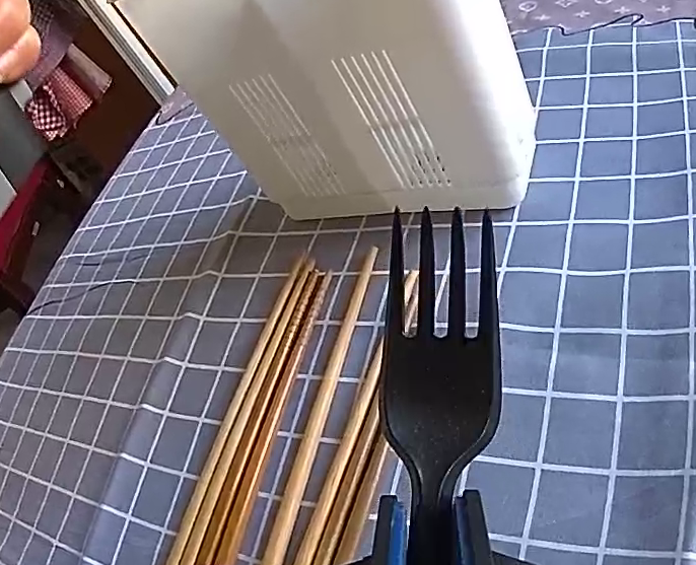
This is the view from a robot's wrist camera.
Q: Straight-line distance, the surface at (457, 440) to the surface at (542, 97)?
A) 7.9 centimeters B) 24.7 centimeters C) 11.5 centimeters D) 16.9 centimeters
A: B
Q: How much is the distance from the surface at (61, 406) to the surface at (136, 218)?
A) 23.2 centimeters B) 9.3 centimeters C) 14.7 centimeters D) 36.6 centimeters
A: C
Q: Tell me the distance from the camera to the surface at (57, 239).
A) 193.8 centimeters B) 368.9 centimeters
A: A
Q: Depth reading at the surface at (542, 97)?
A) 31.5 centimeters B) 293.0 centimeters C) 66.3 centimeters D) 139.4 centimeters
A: A
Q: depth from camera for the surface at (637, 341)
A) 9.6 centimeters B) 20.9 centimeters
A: B
